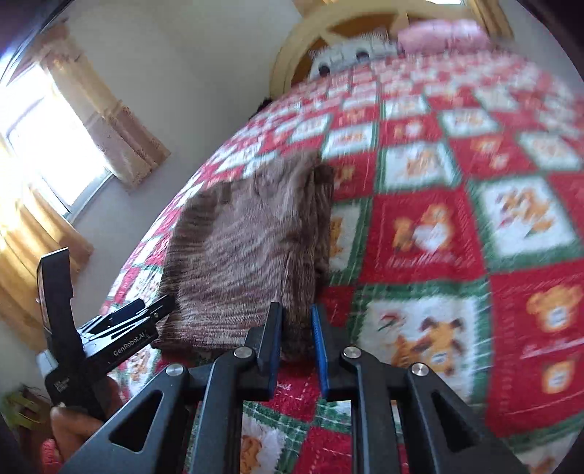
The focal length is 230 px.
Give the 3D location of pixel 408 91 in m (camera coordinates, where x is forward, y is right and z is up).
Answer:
(0.334, 0.237, 0.332)

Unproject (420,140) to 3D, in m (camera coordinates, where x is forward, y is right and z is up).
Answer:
(0.218, 0.153, 0.134)

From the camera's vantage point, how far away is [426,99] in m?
0.281

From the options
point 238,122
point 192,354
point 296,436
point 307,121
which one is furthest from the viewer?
point 238,122

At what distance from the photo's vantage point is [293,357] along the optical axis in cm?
12.0

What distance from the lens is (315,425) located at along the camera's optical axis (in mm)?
97

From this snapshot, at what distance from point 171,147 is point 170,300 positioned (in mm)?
1601

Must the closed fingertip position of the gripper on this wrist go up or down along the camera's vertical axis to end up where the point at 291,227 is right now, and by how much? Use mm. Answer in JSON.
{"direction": "up", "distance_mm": 53}

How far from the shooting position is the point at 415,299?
0.117 metres

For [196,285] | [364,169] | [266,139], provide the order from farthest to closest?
1. [266,139]
2. [364,169]
3. [196,285]

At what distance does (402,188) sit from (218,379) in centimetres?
20.1

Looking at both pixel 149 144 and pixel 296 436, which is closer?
pixel 296 436

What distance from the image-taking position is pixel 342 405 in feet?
0.326

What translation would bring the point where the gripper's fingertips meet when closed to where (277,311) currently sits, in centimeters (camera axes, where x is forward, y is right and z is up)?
(-2.2, -0.9, 0.7)

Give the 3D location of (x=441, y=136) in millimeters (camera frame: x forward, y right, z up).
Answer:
(205, 180, 142)

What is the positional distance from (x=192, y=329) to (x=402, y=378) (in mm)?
165

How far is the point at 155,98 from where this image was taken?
117.5cm

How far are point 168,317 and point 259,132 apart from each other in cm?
60.7

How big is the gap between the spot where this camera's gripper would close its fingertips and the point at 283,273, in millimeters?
25

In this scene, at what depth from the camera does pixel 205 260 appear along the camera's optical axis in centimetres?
22.0

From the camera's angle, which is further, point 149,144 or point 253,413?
point 149,144

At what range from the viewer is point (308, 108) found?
537 millimetres

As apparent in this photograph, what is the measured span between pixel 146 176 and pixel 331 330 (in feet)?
4.929

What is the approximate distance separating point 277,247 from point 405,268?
0.087m

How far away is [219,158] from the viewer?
0.648 meters

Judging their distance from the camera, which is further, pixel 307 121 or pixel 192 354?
pixel 307 121

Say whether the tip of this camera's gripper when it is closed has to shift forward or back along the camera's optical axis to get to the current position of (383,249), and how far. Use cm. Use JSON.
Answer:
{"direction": "forward", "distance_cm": 2.4}
